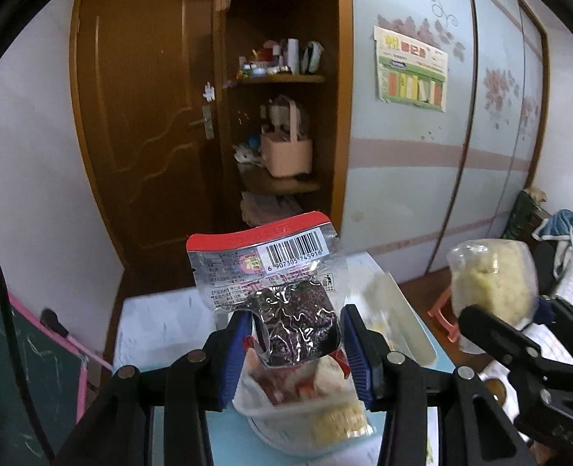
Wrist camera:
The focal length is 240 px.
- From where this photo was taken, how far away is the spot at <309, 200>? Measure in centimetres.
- 110.5 cm
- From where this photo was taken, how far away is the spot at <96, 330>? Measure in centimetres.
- 91.5 cm
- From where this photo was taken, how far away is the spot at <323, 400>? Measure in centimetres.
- 25.5 cm
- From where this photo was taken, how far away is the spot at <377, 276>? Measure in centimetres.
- 47.9 cm
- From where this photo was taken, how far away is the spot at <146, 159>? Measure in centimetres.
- 117.1 cm
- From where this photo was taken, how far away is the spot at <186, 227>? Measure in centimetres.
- 147.3 cm
